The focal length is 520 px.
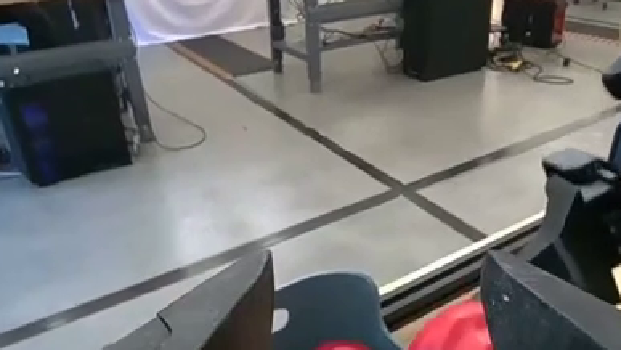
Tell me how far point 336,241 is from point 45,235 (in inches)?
47.72

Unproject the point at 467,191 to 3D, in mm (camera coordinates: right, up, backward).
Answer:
(698, -75, -2269)

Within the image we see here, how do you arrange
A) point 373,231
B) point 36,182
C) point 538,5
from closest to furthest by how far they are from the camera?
point 373,231 → point 36,182 → point 538,5

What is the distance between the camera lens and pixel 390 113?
3170mm

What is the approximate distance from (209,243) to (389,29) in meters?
2.66

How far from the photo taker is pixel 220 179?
8.336 ft

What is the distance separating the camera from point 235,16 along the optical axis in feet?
16.38

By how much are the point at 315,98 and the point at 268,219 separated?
1.50 meters

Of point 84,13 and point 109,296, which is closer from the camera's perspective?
point 109,296

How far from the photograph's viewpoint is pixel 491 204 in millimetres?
2158

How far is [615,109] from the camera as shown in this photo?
2.99 meters

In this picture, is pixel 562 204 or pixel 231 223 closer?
pixel 562 204

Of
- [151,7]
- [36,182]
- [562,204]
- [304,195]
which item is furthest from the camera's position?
[151,7]

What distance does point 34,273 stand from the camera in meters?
1.96

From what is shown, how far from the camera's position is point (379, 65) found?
409.9 cm

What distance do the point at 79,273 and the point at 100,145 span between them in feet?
3.01

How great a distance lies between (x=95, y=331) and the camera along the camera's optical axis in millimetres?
1661

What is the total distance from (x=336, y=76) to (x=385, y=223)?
2060 mm

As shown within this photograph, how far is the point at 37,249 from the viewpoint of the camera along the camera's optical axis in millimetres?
2103

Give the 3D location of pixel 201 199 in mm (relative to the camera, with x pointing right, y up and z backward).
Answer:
(-488, -113, -2372)

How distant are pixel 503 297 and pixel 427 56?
3782 mm

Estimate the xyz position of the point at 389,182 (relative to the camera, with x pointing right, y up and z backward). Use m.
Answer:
(0.366, -0.034, -2.394)
